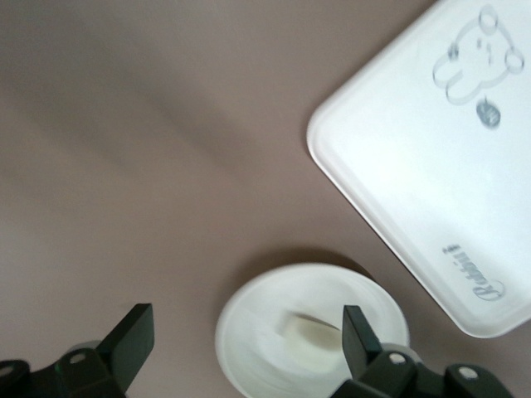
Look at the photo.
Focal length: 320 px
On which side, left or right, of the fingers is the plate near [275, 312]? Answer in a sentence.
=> In the photo, the plate near [275, 312] is found to the right of the gripper.
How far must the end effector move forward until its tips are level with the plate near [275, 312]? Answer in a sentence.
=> The axial distance from the jaws to the plate near [275, 312] is 17 centimetres.
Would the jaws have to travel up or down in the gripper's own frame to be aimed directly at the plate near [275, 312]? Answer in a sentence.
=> In the tool frame, pointing straight at the plate near [275, 312] requires the gripper to move down.
